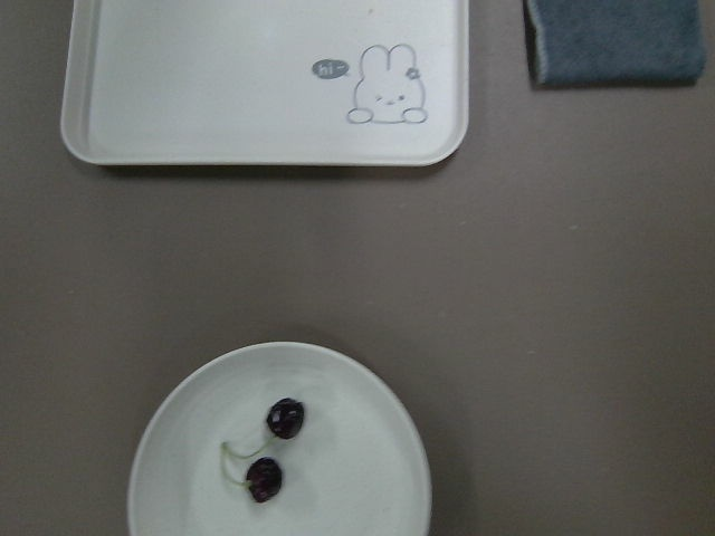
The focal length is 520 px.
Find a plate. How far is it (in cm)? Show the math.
Location: (355, 469)
Endpoints: (142, 439), (419, 439)
Span in the image = 419 - 142 = 277 px
Actual span: about 18.4 cm
Depth = focal length * actual span / span in the image = 520 * 18.4 / 277 = 34.5 cm
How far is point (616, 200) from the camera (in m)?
0.37
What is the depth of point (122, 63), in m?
0.41
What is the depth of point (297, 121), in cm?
39.1
